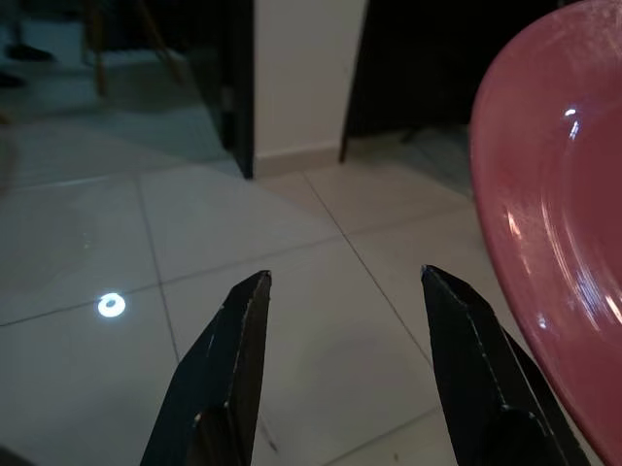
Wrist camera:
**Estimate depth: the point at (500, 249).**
11.0 centimeters

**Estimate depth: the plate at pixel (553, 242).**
12.2 centimeters

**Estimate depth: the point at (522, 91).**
14.2 centimeters

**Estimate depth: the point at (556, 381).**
8.6 centimeters

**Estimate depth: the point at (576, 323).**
10.7 centimeters

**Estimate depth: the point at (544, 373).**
8.7 centimeters

